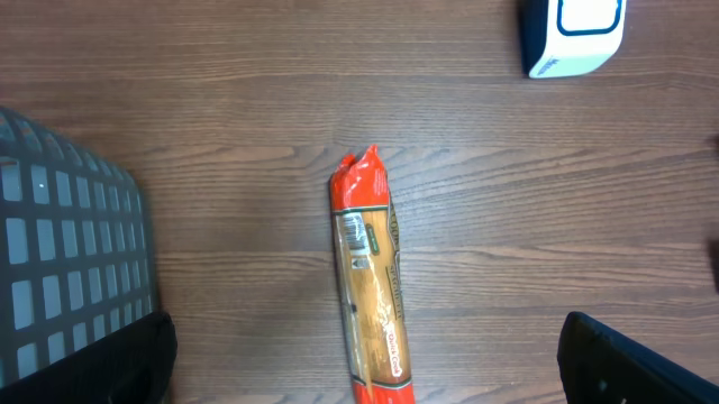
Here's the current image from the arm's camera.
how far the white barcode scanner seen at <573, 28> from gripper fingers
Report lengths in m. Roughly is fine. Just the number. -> 0.44
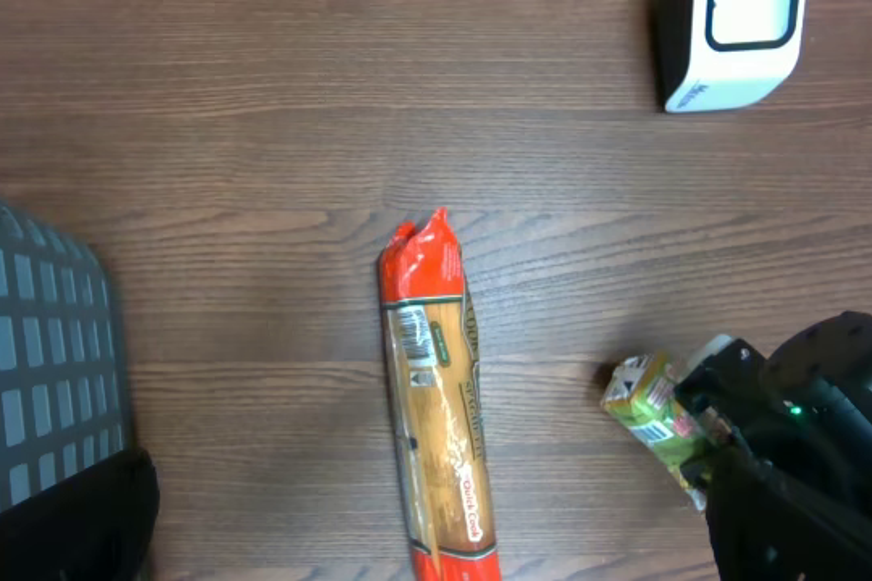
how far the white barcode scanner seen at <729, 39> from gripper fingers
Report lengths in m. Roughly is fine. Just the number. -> 0.44
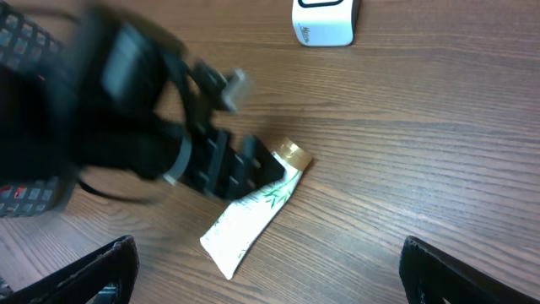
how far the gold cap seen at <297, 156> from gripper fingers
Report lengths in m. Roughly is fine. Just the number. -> 0.28
